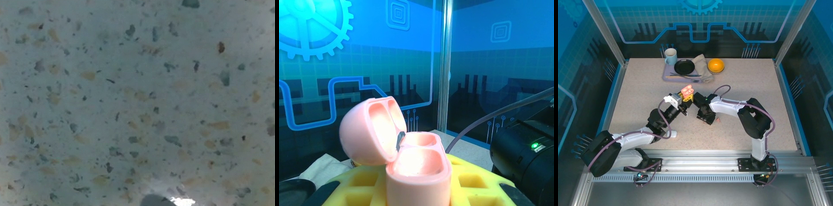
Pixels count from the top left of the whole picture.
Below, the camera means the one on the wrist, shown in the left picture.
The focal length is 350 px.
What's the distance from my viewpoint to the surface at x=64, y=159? approx. 9.1 cm
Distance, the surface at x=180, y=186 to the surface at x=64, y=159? approx. 3.1 cm
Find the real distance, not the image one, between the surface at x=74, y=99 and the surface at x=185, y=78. approx. 2.7 cm
